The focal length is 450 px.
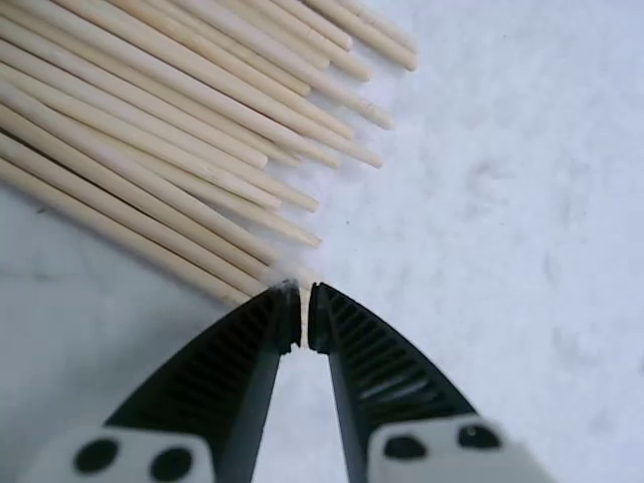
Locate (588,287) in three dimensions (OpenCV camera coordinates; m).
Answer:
(0.105, 0.019, 0.190)

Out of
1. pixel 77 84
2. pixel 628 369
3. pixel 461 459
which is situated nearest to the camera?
pixel 461 459

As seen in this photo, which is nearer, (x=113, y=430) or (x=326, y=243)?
(x=113, y=430)

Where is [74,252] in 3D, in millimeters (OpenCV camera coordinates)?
(-76, 3, 133)

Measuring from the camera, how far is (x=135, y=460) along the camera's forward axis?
0.237 ft

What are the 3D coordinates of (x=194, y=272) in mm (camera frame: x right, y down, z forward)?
(-43, 9, 139)

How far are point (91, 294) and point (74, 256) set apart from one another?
1.2 cm

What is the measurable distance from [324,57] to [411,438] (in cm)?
12.8

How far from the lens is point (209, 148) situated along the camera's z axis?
14.5cm

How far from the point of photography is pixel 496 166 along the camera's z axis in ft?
0.597

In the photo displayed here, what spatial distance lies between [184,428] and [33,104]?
10.6cm

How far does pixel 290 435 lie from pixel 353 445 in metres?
0.070

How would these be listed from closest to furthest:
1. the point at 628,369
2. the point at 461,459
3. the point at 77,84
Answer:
the point at 461,459 < the point at 77,84 < the point at 628,369

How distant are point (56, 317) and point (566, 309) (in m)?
0.181

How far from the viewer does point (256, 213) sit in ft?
0.484

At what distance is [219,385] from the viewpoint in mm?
94

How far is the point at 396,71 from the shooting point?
171mm

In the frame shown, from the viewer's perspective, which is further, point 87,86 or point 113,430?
point 87,86

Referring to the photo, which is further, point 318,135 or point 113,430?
point 318,135

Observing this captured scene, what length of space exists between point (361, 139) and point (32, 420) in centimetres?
13.3

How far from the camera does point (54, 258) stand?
0.131m

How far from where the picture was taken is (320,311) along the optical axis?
0.122 metres

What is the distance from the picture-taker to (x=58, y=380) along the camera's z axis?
12.6 centimetres
